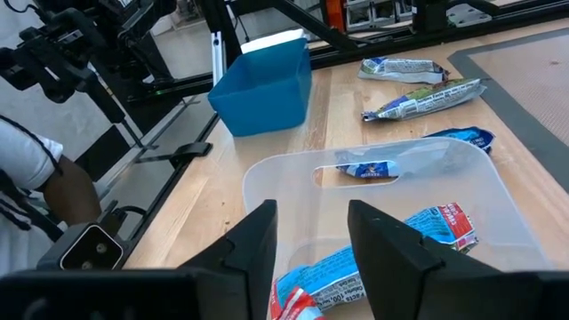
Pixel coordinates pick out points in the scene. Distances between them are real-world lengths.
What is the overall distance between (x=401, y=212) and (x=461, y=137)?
84 mm

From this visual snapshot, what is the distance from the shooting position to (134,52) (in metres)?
0.59

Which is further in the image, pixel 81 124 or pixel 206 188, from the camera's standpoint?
pixel 81 124

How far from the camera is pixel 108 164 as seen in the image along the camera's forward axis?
215.8cm

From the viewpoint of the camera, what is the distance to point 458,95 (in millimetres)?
316

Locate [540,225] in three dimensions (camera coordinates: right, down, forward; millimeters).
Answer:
(171, 42, 193)

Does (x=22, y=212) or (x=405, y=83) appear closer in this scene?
(x=405, y=83)

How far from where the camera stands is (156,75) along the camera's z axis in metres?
0.64

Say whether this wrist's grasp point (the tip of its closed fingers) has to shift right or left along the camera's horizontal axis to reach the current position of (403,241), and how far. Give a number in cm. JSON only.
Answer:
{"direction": "right", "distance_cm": 1.9}

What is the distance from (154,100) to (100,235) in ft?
1.49

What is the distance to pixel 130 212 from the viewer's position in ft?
1.01

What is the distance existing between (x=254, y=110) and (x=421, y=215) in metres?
0.25

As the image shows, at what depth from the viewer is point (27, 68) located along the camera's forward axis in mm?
446

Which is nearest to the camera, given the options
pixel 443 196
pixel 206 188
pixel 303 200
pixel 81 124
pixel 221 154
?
pixel 443 196

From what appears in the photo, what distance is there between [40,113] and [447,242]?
227.6cm

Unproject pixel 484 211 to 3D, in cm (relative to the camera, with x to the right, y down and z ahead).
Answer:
(14.7, 3.6, 21.3)

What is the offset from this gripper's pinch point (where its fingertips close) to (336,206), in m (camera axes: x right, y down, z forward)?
(0.034, 0.021, 0.147)

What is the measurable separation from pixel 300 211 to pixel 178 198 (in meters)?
0.15

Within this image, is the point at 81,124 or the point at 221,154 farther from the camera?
the point at 81,124

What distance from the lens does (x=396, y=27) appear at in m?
0.55

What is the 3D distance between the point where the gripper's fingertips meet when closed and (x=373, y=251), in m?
0.03

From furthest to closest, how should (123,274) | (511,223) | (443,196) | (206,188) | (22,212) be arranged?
(22,212), (206,188), (443,196), (511,223), (123,274)

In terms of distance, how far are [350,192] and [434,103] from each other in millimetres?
150

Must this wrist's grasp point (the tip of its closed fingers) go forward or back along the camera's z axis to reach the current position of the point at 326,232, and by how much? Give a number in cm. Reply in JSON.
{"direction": "forward", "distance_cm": 12.8}

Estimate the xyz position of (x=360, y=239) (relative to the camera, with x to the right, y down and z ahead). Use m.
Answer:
(0.024, 0.025, 0.093)

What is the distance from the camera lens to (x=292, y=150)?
0.35 metres

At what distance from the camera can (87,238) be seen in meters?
0.24
